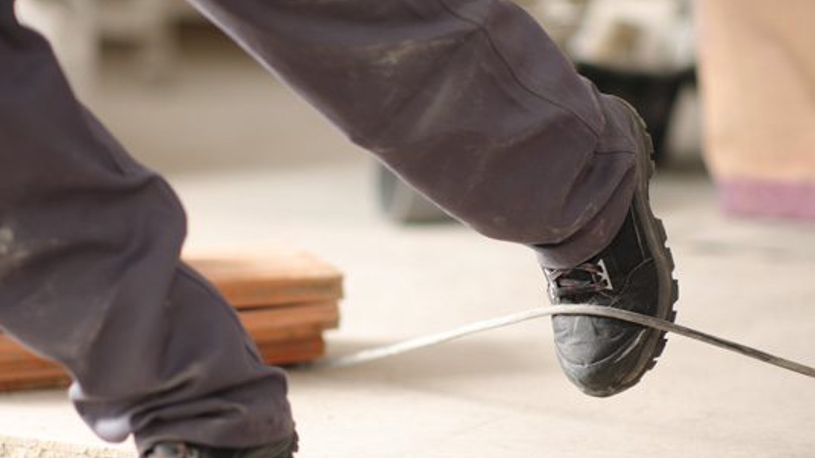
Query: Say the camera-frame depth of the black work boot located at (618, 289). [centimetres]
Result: That's 234.7cm.
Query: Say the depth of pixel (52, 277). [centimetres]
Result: That's 208.0cm.
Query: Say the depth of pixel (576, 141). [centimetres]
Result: That's 217.5cm.
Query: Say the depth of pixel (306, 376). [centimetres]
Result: That's 276.0cm.
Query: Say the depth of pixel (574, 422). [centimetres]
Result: That's 254.2cm.
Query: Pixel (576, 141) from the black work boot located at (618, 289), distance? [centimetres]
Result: Roughly 22.6cm in a straight line.
